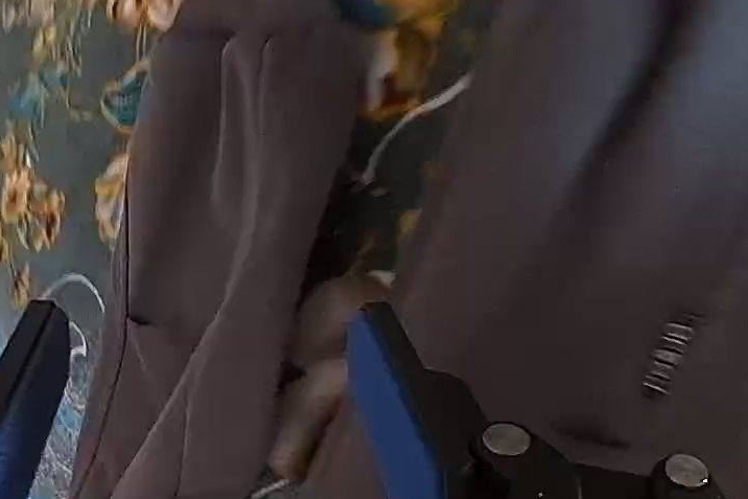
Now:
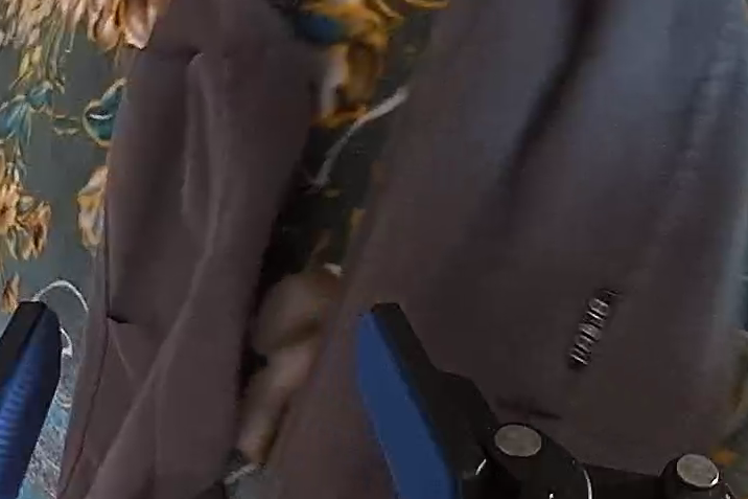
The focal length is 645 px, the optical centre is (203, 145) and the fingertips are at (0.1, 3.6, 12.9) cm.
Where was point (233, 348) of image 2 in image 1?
[273, 358]
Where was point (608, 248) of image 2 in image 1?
[692, 266]
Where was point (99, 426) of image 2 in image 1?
[116, 431]
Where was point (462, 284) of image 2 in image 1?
[529, 299]
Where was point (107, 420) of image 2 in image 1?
[124, 425]
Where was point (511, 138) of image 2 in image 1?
[587, 140]
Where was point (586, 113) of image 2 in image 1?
[674, 117]
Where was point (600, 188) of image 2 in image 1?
[689, 201]
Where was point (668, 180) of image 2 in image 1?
out of view
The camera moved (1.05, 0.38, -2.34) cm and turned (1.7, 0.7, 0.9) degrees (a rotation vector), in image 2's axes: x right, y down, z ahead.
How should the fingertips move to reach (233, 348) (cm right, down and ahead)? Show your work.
Same point in image 1: (273, 358)
Lens distortion: small
Corrected for the turn = (273, 358) rotated by (-1.7, -0.7, -0.9) degrees = (269, 378)
Shift in x = 269 - 233 = 36 px
Pixels from centre = 269 - 203 = 66 px
Depth = (focal length * move right - pixels from centre * move ahead) / shift = (645 * 1.05 - 66 * (-2.34)) / 36 = (677.25 - (-154.44)) / 36 = 831.69 / 36 = 23.1 cm
Right of the camera ~ 1.1 cm
Down from the camera ~ 7.6 cm
From the fingertips = (right, down, depth) - fingertips = (1.1, 7.6, 23.1) - (0.1, 3.6, 12.9) = (1.0, 4.0, 10.2) cm
Would closing now pinch that exact spot? no
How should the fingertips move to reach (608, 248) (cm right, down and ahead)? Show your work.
Same point in image 1: (692, 266)
Lens distortion: too large to triangulate
Depth ~ 15.0 cm
Right of the camera ~ 11.1 cm
Down from the camera ~ 2.8 cm
From the fingertips = (right, down, depth) - fingertips = (11.1, 2.8, 15.0) - (0.1, 3.6, 12.9) = (11.0, -0.8, 2.1) cm
Would closing now pinch that exact spot? no
